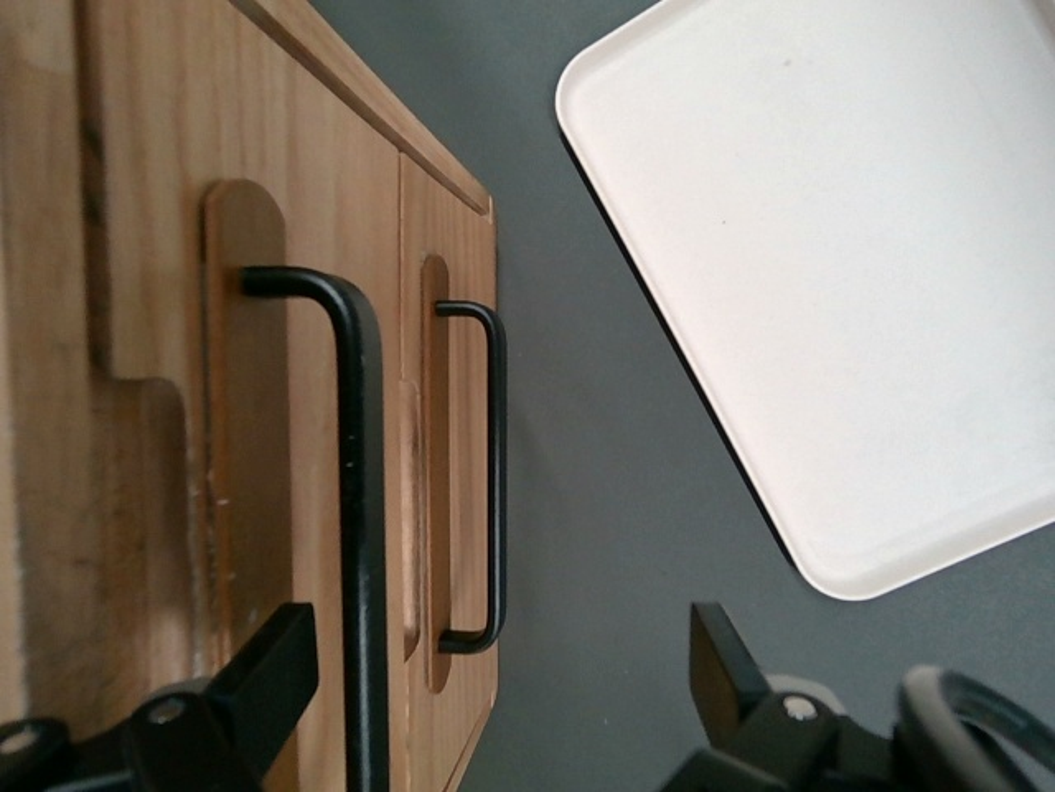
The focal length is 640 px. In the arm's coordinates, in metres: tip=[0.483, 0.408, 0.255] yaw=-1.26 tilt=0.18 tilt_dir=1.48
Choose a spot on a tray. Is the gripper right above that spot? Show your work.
Tray: pixel (858, 266)
Where the gripper would land: (592, 453)
Gap right in the image ≈ 0.162 m
Gap up in the image ≈ 0.115 m
Image right, in the arm's axes = (cos(yaw), sin(yaw)) = (cos(-1.26), sin(-1.26)) = (0.306, -0.952)
Image up, in the arm's axes = (-sin(yaw), cos(yaw)) = (0.952, 0.306)
Move = gap right × image right + gap up × image up = 0.162 × (0.306, -0.952) + 0.115 × (0.952, 0.306) = (0.159, -0.119) m
New position = tip + move = (0.483, 0.408) + (0.159, -0.119) = (0.642, 0.289) m
Distance to move = √(0.159² + (-0.119)²) = 0.199 m
Lined up (within 0.02 m)? 0.199 ≥ 0.02, so no
